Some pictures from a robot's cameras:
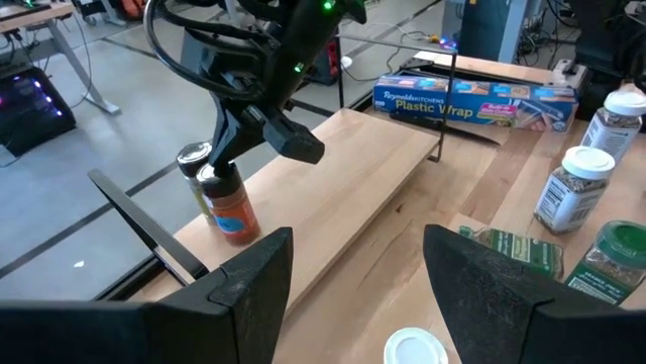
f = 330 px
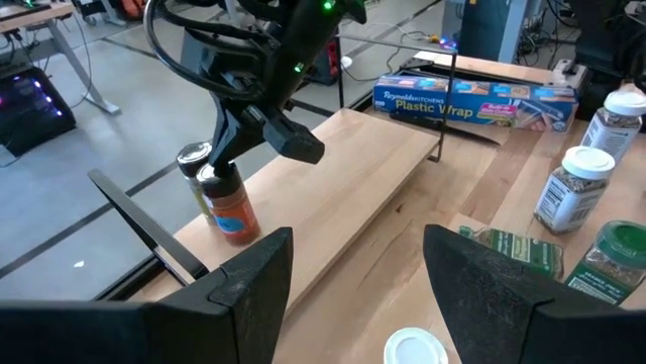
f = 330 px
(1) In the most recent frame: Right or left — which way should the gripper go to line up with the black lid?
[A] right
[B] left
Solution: B
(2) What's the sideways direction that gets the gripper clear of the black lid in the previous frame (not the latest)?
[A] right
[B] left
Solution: A
